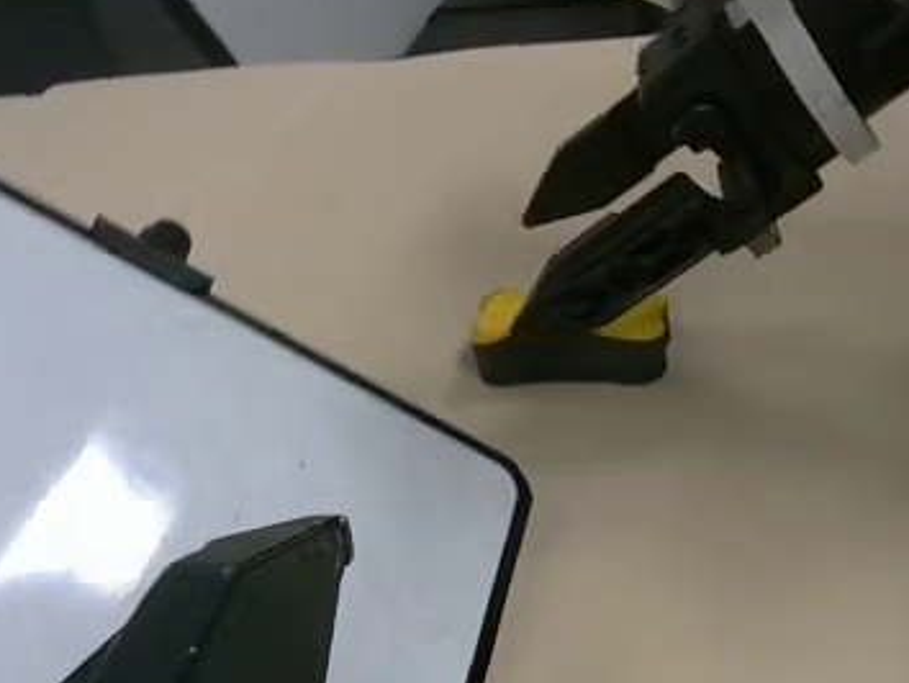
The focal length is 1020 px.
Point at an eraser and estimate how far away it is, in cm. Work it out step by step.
Position in the image: (627, 350)
Edge pixels: (471, 336), (668, 336)
Size in pixels = 668 - 471 = 197 px
True size ≈ 6.7 cm
Distance = focal length * true size / size in pixels = 1020 * 6.7 / 197 = 34.7 cm
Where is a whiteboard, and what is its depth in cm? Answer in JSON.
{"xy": [26, 422], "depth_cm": 22.5}
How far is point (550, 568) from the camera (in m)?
0.283
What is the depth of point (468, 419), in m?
0.336
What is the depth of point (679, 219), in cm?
29.6
